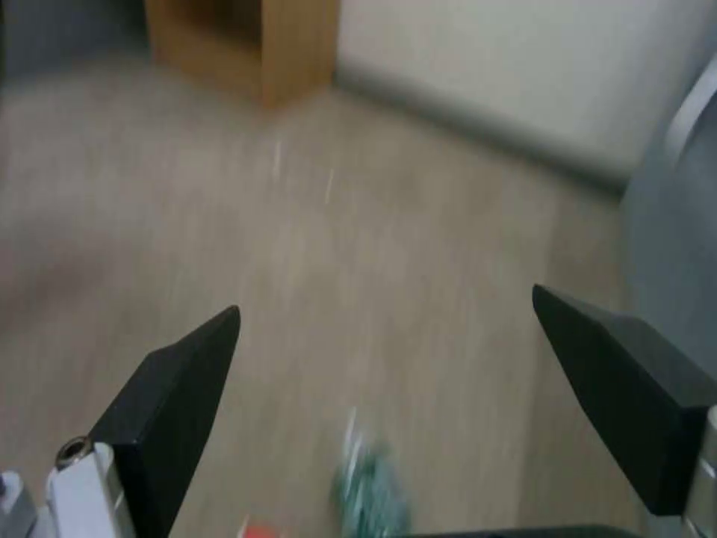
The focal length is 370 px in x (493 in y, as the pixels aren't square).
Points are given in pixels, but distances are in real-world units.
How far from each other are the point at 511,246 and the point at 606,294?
6.58 inches

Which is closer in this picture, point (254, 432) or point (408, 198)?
point (254, 432)

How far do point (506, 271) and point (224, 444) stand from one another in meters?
0.490

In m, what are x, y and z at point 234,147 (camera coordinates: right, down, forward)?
(-0.264, -0.186, 0.775)

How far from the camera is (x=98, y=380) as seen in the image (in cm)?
39.9

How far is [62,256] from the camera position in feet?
1.662

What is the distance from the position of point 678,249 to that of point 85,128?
1011mm

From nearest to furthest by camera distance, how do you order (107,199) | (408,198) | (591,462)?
(591,462), (107,199), (408,198)

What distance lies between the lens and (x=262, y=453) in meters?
0.374

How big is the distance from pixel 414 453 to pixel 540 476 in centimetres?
14.1

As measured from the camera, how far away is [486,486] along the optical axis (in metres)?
0.385

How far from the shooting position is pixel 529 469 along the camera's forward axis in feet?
1.327

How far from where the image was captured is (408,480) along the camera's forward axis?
0.378m

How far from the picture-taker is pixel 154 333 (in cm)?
44.9

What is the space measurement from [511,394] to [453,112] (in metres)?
0.702

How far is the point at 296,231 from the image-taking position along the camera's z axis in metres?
0.621

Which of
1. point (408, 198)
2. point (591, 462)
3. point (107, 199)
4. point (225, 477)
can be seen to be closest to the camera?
point (225, 477)

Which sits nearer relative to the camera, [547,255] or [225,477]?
[225,477]

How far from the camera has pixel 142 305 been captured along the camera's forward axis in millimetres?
474

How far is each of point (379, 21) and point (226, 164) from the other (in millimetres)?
557

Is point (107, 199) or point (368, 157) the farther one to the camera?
point (368, 157)

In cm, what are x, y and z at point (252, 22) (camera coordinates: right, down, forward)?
(-33.5, -57.0, 114.6)

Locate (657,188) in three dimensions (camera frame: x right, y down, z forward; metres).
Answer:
(0.497, -0.095, 0.606)
